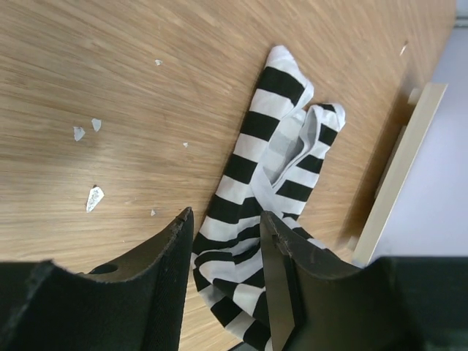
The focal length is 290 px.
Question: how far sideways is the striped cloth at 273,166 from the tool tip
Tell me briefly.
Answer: Something like 4.6 centimeters right.

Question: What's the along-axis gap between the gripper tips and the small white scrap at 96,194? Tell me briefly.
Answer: Around 2.1 centimeters forward.

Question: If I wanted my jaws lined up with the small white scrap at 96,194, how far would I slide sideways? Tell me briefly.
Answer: Looks like 7.9 centimeters left.

